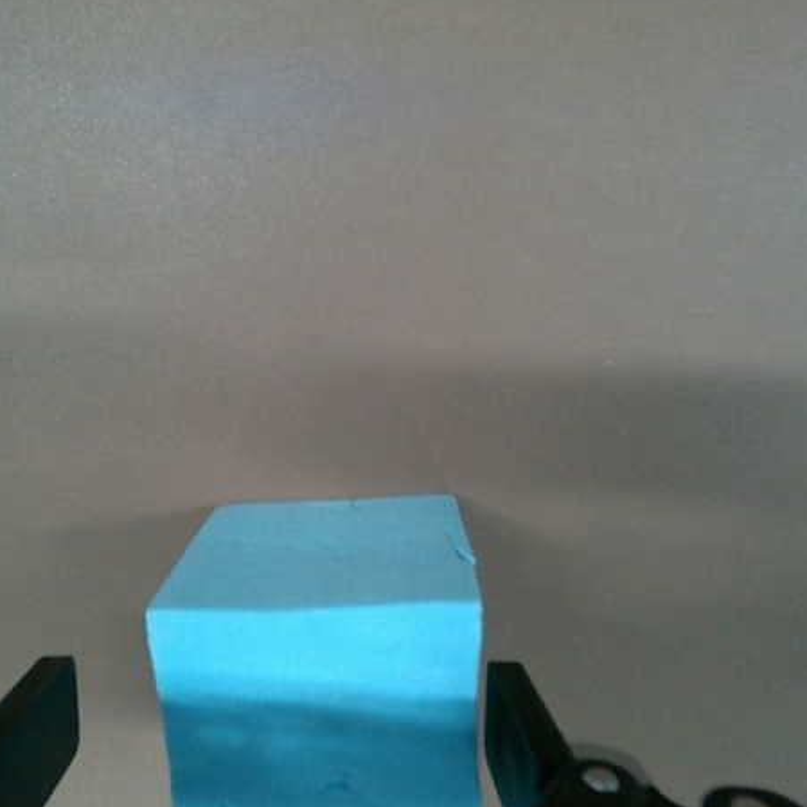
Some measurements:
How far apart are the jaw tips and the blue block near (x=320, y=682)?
approximately 1.6 in
